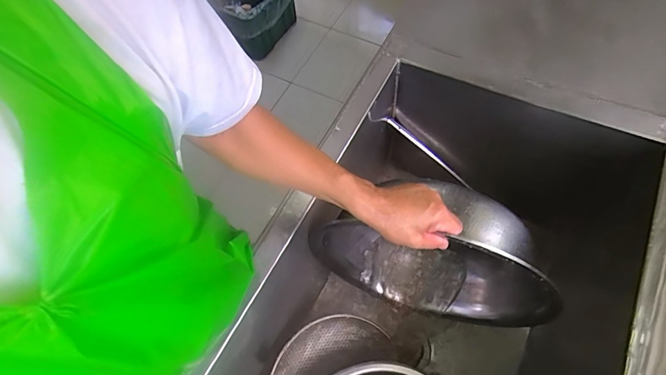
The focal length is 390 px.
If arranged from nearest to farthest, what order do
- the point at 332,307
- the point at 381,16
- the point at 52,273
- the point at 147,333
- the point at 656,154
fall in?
the point at 52,273 < the point at 147,333 < the point at 656,154 < the point at 332,307 < the point at 381,16

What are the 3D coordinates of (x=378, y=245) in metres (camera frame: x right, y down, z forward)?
(0.100, 0.129, 0.852)

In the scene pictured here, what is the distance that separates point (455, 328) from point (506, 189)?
1.157 ft

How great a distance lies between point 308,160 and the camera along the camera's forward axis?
0.469 meters

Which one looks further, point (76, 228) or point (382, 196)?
point (382, 196)

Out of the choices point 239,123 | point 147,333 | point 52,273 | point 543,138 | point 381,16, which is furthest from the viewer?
point 381,16

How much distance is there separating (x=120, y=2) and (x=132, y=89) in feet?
0.155

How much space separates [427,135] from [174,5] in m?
0.714

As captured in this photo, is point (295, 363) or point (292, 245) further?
point (292, 245)

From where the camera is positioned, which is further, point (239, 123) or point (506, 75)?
point (506, 75)

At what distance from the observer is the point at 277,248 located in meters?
0.598

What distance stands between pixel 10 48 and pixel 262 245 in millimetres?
454

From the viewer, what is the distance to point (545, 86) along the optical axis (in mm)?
688

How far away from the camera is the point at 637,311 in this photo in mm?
499

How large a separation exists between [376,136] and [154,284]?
27.10 inches

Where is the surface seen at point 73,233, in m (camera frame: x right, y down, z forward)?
(-0.146, 0.026, 0.218)

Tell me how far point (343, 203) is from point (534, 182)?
528mm

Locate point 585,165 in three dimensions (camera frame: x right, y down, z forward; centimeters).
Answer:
(46.5, -4.1, 71.2)

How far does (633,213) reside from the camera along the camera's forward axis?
0.695m

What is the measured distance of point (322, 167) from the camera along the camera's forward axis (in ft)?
1.550

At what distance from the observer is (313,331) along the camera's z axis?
0.792m

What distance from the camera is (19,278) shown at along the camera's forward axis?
0.197 meters

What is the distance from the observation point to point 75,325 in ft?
0.749
